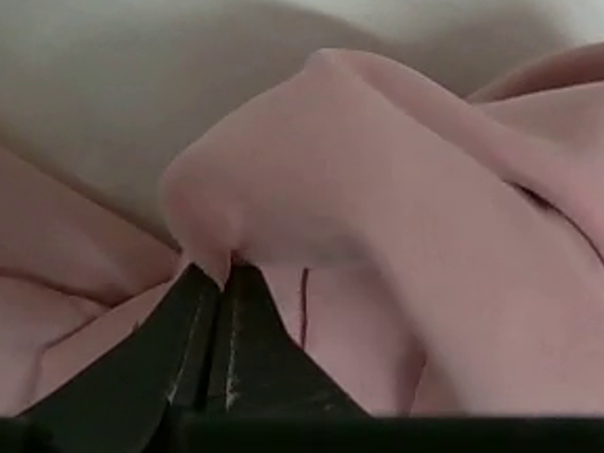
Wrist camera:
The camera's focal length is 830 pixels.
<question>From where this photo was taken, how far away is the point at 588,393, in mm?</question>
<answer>The point at 588,393 is at a depth of 131 millimeters.</answer>
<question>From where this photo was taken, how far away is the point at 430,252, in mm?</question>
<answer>The point at 430,252 is at a depth of 130 millimeters.</answer>
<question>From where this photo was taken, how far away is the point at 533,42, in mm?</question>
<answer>The point at 533,42 is at a depth of 186 millimeters.</answer>
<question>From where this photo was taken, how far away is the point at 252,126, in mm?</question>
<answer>The point at 252,126 is at a depth of 140 millimeters.</answer>
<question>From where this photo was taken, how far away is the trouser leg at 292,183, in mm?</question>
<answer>The trouser leg at 292,183 is at a depth of 135 millimeters.</answer>
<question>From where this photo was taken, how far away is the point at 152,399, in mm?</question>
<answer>The point at 152,399 is at a depth of 86 millimeters.</answer>
